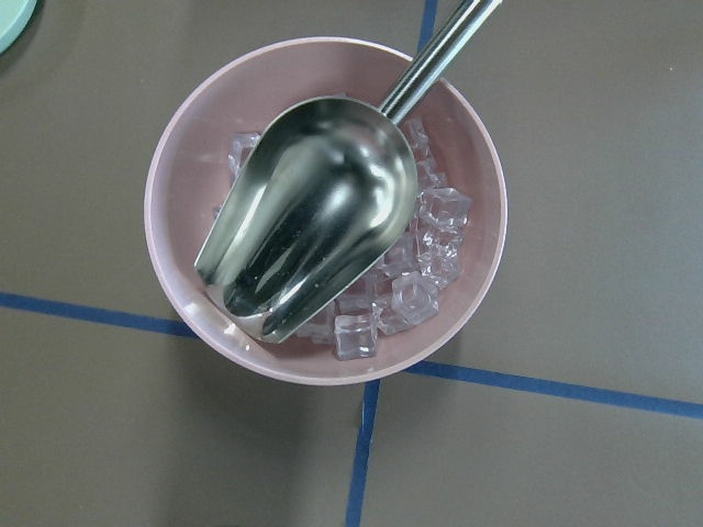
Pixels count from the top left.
pixel (339, 195) distance to camera = 0.289 meters
more distant: pixel (75, 509) or pixel (93, 142) = Pixel (93, 142)
pixel (581, 430) z-depth = 0.353 meters
pixel (640, 186) distance from lens = 0.392 meters
camera depth of pixel (162, 77) = 0.396 meters
pixel (197, 54) distance to camera = 0.401 meters
